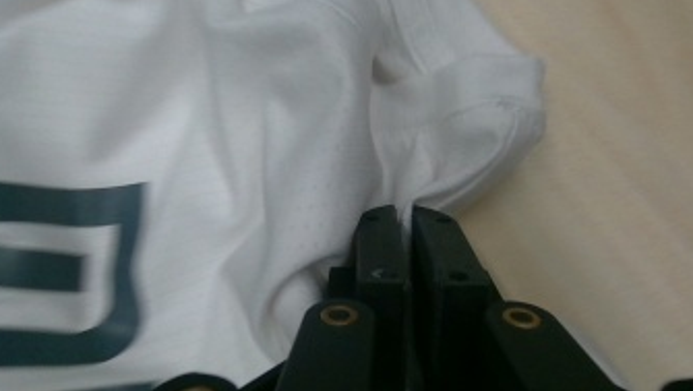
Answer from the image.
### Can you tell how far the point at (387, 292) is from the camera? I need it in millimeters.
75 mm

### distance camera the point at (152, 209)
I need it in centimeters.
13 cm

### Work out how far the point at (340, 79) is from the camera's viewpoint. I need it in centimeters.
12 cm

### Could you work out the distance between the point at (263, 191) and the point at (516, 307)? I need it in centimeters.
7 cm

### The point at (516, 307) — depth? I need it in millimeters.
71 mm

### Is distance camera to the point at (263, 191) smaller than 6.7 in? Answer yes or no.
yes

